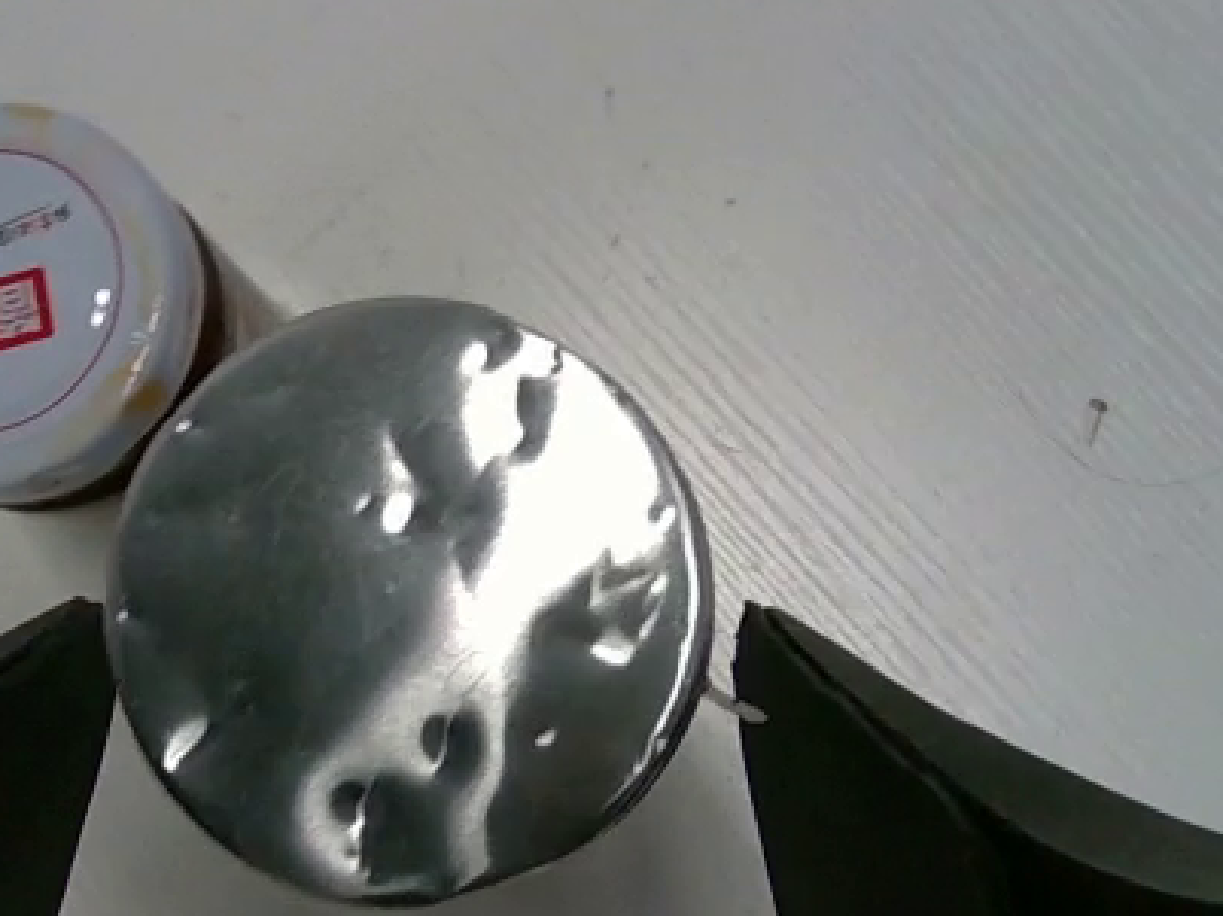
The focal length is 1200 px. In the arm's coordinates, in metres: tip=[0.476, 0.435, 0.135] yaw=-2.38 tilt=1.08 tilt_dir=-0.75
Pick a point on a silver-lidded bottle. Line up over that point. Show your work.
Silver-lidded bottle: at (406, 591)
Where the gripper would land: (422, 634)
Gap right in the picture ≈ 0.005 m
Gap up in the picture ≈ 0.001 m
Picture right, in the arm's axes = (cos(yaw), sin(yaw)) = (cos(-2.38), sin(-2.38)) = (-0.724, -0.690)
Picture up, in the arm's axes = (-sin(yaw), cos(yaw)) = (0.690, -0.724)
Move = gap right × picture right + gap up × picture up = 0.005 × (-0.724, -0.690) + 0.001 × (0.690, -0.724) = (-0.003, -0.004) m
New position = tip + move = (0.476, 0.435) + (-0.003, -0.004) = (0.473, 0.431) m
Distance to move = √((-0.003)² + (-0.004)²) = 0.005 m
Lined up already (within 0.02 m)? 0.005 < 0.02, so yes
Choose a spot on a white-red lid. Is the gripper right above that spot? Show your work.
White-red lid: at (1, 272)
Where the gripper would land: (422, 634)
Gap right in the picture ≈ -0.066 m
Gap up in the picture ≈ 0.055 m
Picture right, in the arm's axes = (cos(yaw), sin(yaw)) = (cos(-2.38), sin(-2.38)) = (-0.724, -0.690)
Picture up, in the arm's axes = (-sin(yaw), cos(yaw)) = (0.690, -0.724)
Move = gap right × picture right + gap up × picture up = -0.066 × (-0.724, -0.690) + 0.055 × (0.690, -0.724) = (0.086, 0.006) m
New position = tip + move = (0.476, 0.435) + (0.086, 0.006) = (0.562, 0.441) m
Distance to move = √(0.086² + 0.006²) = 0.086 m
Lined up (within 0.02 m)? 0.086 ≥ 0.02, so no
